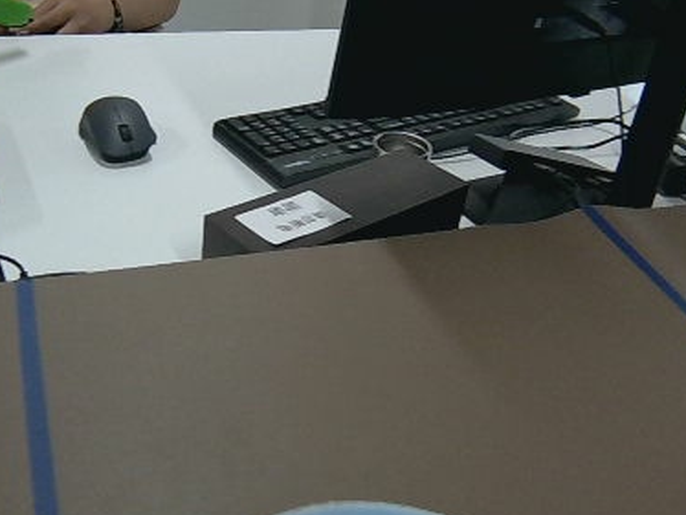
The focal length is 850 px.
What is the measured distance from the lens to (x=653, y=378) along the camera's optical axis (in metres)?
0.496

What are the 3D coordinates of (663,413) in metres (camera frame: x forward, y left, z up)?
(0.471, -0.174, -0.085)

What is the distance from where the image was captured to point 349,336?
0.490m

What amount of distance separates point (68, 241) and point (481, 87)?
1.219 feet

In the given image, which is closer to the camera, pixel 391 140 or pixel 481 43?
pixel 481 43

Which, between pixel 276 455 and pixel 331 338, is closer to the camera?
pixel 276 455

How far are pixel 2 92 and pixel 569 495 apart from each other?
77.8 cm

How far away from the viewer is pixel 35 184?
0.780 m

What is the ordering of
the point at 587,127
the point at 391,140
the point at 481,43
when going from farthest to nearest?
the point at 587,127 > the point at 391,140 > the point at 481,43

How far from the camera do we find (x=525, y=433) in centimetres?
44.2

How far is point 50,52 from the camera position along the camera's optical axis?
1047mm

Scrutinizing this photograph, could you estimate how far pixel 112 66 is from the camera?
3.389 ft

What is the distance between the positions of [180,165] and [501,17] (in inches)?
13.73

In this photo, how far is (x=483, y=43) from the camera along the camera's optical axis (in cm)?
68.1

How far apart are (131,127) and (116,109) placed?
0.030m

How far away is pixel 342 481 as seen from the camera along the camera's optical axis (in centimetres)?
39.8

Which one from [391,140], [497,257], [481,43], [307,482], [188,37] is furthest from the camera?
[188,37]

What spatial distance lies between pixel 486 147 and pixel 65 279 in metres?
0.473

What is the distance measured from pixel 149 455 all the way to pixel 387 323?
171mm

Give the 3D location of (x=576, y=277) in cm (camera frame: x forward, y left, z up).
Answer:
(57.6, -15.6, -1.4)

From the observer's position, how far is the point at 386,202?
69.5 cm

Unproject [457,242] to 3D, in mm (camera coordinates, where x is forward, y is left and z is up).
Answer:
(592, -79, 10)

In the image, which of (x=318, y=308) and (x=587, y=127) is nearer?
(x=318, y=308)
